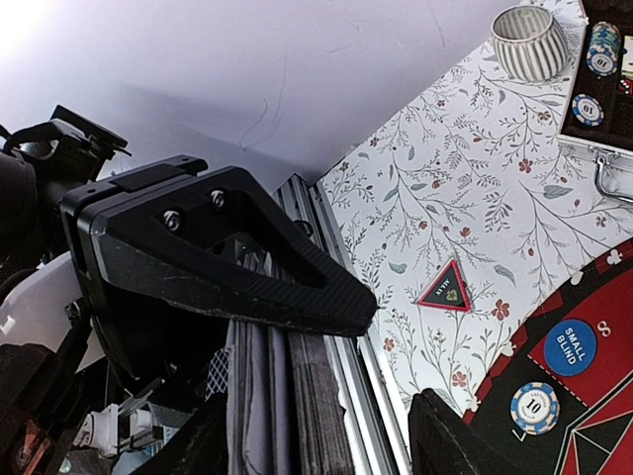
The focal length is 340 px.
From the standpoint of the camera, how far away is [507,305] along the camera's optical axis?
0.924 feet

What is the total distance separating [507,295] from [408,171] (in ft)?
0.722

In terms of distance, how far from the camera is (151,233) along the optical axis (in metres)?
0.084

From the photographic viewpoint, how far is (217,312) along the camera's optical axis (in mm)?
87

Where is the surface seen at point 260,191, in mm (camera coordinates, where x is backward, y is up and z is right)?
(-118, 15, -20)

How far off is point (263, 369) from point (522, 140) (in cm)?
39.0

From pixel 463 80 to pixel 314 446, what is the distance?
516mm

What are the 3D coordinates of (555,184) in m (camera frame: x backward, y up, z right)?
(-0.289, 0.052, 0.247)

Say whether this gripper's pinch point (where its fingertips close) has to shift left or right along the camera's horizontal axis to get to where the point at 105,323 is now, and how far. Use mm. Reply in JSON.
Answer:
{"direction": "left", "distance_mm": 79}

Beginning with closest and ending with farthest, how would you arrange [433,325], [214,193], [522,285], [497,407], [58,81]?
[214,193] < [497,407] < [522,285] < [433,325] < [58,81]

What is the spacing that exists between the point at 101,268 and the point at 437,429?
0.103 meters

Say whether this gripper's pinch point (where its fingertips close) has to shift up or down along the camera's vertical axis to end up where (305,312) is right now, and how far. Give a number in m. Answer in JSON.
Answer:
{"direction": "up", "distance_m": 0.033}

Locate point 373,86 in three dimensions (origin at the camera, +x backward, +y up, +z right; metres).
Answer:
(-0.535, 0.254, 0.095)

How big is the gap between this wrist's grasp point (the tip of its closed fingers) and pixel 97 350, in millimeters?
97

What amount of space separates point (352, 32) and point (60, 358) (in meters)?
0.542

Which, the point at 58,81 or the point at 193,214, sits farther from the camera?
the point at 58,81

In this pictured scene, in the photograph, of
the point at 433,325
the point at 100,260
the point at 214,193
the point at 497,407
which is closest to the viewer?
the point at 100,260

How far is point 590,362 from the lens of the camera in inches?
7.97

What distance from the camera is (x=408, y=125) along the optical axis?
1.569 feet

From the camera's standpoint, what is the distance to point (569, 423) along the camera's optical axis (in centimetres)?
19.3

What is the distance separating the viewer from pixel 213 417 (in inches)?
3.03

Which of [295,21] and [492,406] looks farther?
[295,21]

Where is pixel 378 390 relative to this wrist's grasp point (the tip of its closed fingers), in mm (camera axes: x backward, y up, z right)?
(-247, -118, 65)

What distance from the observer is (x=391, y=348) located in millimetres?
350

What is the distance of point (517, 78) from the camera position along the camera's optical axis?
1.142ft

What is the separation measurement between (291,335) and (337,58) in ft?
1.678
